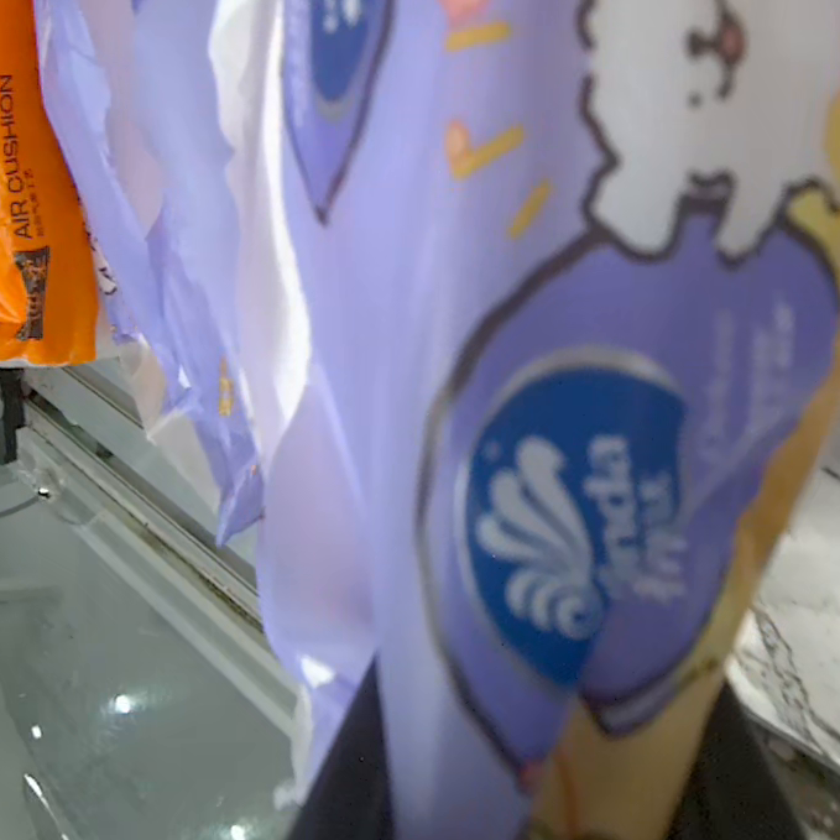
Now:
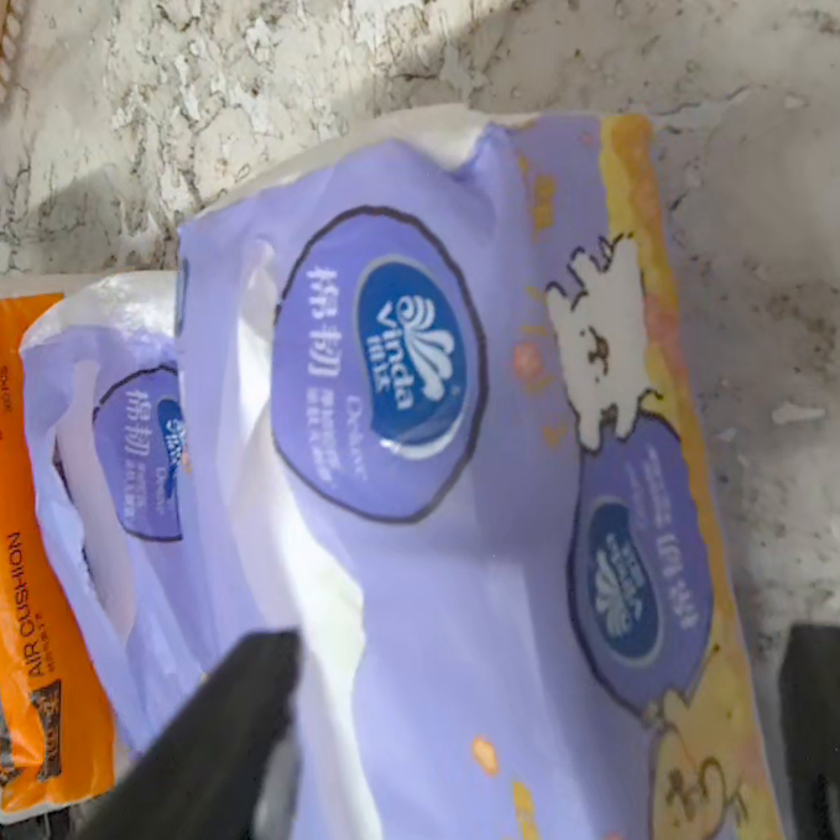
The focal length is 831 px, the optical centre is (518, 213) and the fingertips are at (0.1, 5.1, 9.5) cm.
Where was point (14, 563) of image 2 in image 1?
[3, 109]
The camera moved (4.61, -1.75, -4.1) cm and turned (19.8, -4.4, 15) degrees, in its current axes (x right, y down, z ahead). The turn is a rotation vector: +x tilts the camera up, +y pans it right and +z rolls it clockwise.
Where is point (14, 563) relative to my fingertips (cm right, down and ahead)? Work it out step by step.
Match in image 1: (3, 109)
Lens distortion: small
Corrected for the turn = (3, 109) rotated by (-19.8, 4.4, -15) degrees = (96, 526)
Parallax in x = 96 - 14 = 82 px
Pixels from centre = 96 - 518 = -422 px
Depth = (focal length * move right - pixels from centre * move ahead) / parallax = (831 * 4.61 - (-422) * (-4.1)) / 82 = (3830.91 - 1730.2) / 82 = 2100.71 / 82 = 25.6 cm
Right of the camera ~ -15.6 cm
Down from the camera ~ 10.1 cm
From the fingertips = (right, down, depth) - fingertips = (-15.6, 10.1, 25.6) - (0.1, 5.1, 9.5) = (-15.7, 5.0, 16.1) cm
Between the fingers? no
